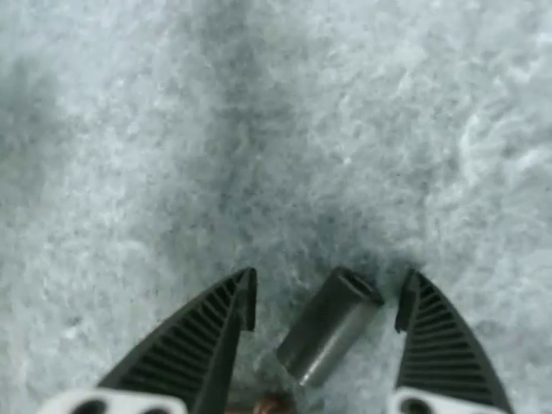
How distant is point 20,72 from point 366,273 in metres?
0.18

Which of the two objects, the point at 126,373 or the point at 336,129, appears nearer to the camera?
the point at 126,373

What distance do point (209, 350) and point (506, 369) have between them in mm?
80

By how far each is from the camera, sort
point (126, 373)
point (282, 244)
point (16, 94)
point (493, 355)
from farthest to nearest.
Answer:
point (16, 94) → point (282, 244) → point (493, 355) → point (126, 373)

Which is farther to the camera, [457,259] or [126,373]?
[457,259]

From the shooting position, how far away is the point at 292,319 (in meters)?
0.13

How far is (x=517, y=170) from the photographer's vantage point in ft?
0.35

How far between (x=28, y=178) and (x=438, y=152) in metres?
0.17

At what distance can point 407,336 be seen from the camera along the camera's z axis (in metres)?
0.09

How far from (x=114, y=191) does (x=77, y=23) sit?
0.07 meters

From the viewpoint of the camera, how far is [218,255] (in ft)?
0.45

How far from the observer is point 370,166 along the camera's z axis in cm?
12.0

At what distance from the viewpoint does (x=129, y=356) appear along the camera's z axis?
0.277 feet

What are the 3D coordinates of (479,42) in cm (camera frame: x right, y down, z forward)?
(5.4, -4.6, 11.0)

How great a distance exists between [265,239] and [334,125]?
0.04 metres

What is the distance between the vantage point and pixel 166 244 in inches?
5.71

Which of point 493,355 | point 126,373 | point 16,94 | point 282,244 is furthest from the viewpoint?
point 16,94

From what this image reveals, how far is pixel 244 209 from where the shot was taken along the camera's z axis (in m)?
0.13

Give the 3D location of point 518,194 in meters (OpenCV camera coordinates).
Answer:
(0.062, -0.003, 0.105)

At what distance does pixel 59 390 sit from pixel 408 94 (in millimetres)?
177

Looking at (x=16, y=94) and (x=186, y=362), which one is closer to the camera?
(x=186, y=362)

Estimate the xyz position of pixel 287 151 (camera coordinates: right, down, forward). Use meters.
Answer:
(0.000, -0.019, 0.129)

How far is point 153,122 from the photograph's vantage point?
0.484ft
